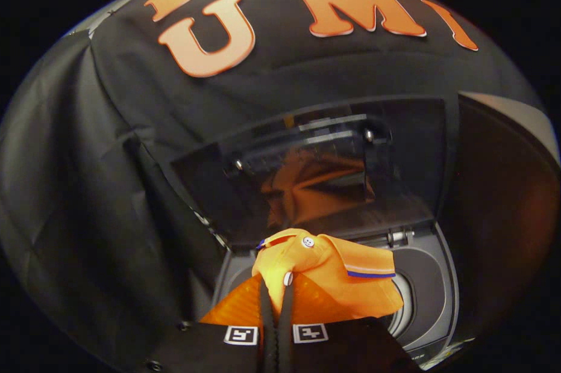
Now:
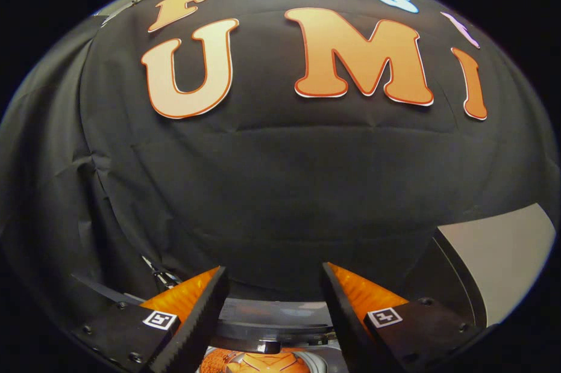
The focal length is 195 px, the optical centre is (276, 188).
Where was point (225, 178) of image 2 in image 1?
[270, 115]
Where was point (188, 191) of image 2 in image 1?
[234, 138]
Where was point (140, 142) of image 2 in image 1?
[176, 107]
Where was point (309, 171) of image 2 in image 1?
[346, 93]
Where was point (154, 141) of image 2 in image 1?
[191, 101]
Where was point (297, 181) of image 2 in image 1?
[338, 103]
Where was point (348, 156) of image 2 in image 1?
[375, 76]
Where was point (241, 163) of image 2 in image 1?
[282, 97]
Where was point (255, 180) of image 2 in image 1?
[299, 110]
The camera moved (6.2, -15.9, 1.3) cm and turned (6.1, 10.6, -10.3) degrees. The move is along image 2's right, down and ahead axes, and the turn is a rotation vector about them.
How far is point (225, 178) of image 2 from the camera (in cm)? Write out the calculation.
Same point in image 1: (270, 115)
Lens distortion: too large to triangulate
Depth ≈ 51.5 cm
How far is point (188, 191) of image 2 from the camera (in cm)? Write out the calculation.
Same point in image 1: (234, 138)
Lens distortion: too large to triangulate
Depth ≈ 55.6 cm
